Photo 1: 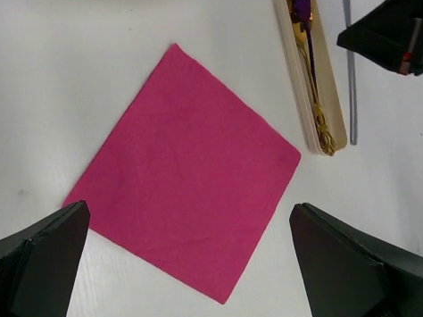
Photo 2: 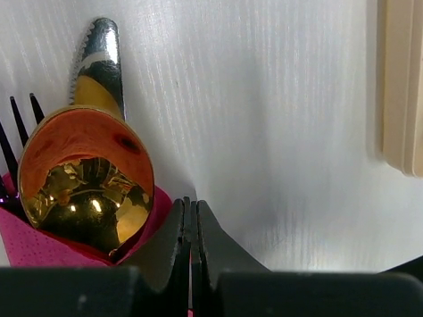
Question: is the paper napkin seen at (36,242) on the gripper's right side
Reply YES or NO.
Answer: NO

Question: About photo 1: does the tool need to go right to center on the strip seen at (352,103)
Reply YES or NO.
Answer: YES

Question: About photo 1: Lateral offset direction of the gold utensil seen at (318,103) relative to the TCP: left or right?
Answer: right

